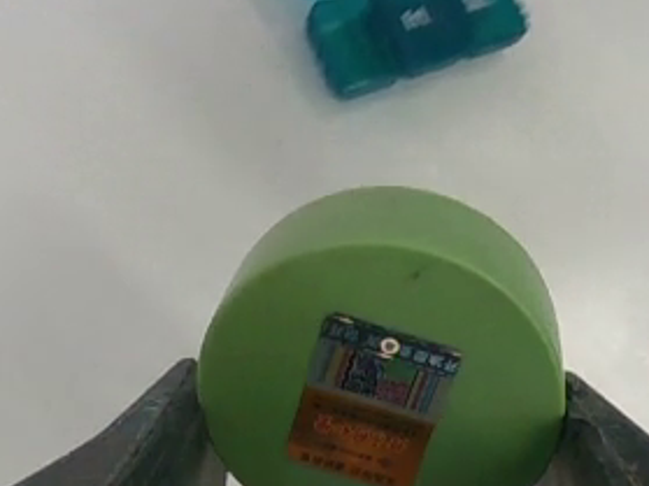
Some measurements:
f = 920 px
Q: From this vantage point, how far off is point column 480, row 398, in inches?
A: 4.7 in
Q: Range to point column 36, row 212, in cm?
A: 34.9 cm
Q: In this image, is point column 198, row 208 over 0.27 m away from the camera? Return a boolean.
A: true
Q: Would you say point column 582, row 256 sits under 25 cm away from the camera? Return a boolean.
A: false
